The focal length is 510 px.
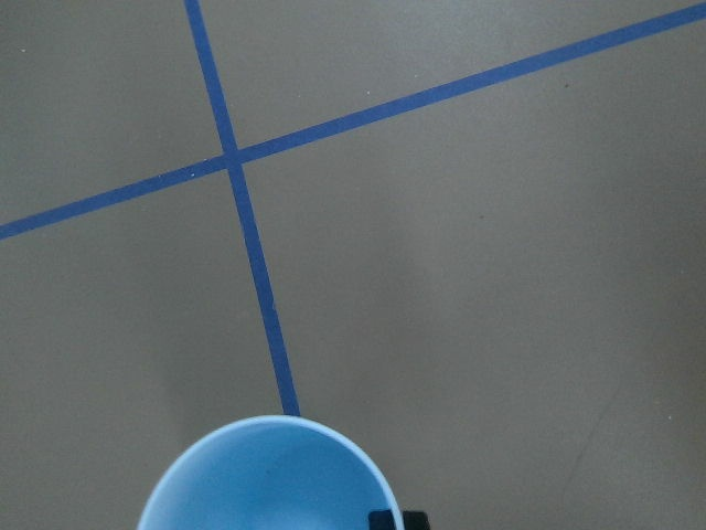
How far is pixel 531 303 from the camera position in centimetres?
30.4

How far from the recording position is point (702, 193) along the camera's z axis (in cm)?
29.9

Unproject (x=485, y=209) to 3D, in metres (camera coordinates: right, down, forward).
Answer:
(0.082, -0.033, 0.314)

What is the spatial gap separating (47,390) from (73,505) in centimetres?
7.5

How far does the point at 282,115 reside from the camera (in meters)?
0.34

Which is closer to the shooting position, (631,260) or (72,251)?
(631,260)

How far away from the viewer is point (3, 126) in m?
0.36

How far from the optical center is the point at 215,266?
13.07 inches

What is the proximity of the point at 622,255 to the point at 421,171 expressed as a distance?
0.13m

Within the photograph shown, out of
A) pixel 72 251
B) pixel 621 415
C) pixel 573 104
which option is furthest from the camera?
pixel 72 251

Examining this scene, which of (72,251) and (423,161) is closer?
(423,161)

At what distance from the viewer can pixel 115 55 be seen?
1.184 feet

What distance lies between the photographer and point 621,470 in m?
0.29

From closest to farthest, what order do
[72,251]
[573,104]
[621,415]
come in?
[621,415], [573,104], [72,251]

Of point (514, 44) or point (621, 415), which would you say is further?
point (514, 44)

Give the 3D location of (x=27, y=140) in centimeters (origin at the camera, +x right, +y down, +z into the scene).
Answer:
(-23.2, -8.7, 36.1)

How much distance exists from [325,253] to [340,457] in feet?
0.46

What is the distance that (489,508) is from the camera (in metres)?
0.29

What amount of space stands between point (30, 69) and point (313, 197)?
0.23 m

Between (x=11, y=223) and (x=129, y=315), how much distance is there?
0.369 ft

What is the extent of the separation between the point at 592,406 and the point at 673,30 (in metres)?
0.23

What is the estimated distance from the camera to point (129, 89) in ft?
1.17

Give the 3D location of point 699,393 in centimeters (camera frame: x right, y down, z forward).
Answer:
(19.6, 7.4, 28.7)
